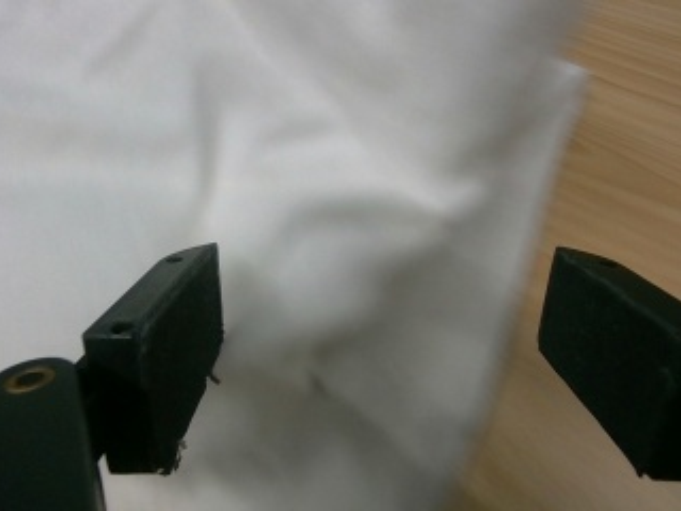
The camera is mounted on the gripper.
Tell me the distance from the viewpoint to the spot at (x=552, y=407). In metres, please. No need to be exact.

0.14 m

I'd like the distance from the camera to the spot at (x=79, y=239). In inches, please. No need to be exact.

7 in

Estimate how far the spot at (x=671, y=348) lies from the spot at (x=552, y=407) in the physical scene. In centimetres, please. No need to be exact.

8 cm

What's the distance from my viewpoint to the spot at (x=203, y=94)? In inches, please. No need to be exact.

9 in

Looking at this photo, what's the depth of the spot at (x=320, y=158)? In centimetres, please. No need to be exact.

20 cm

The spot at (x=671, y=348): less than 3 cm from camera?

no

